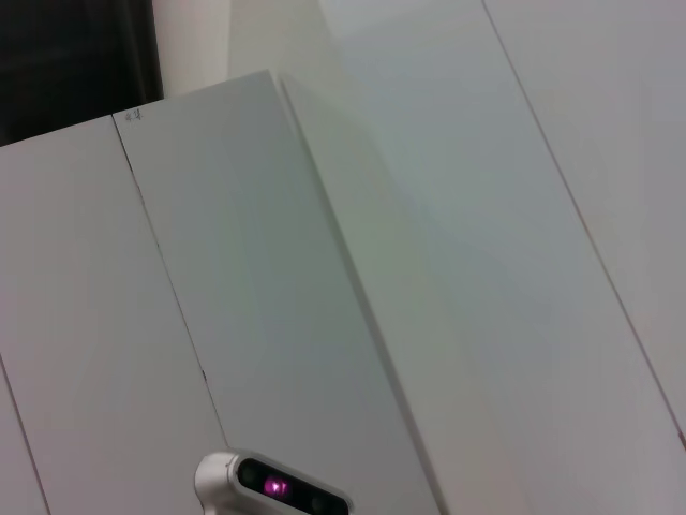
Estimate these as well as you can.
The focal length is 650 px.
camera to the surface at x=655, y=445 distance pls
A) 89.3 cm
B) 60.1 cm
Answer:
B
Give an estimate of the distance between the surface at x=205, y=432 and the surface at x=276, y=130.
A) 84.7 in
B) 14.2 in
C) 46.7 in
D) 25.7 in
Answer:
D
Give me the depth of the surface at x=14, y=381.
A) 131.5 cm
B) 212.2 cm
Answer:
A
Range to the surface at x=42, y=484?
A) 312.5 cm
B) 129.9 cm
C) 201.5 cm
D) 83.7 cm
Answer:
B
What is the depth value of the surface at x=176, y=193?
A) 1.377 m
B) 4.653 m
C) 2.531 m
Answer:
A
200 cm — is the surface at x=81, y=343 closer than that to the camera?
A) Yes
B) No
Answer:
A
